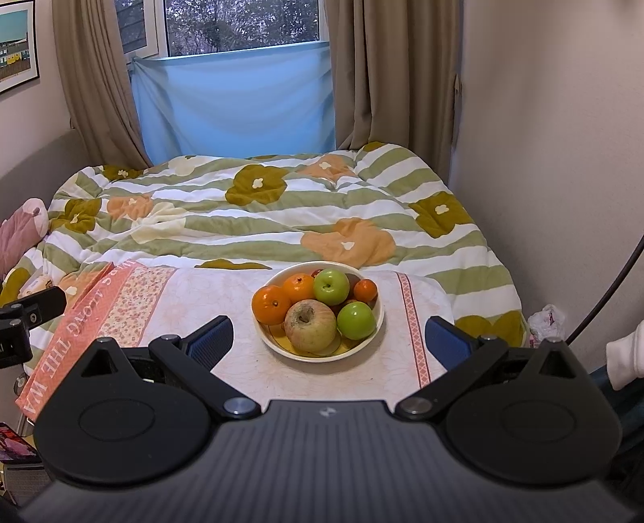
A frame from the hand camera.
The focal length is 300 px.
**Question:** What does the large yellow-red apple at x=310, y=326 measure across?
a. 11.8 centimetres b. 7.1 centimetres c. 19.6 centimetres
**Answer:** b

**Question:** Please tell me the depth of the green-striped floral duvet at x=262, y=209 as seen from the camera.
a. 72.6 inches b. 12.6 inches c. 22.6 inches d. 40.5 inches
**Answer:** d

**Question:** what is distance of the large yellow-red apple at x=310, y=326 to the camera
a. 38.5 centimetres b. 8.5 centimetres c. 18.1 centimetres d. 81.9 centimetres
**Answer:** a

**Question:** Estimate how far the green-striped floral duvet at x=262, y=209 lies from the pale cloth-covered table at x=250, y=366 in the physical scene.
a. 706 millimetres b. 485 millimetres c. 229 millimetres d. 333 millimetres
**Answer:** a

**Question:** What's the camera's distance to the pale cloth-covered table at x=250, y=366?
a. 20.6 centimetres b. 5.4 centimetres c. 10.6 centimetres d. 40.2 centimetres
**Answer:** d

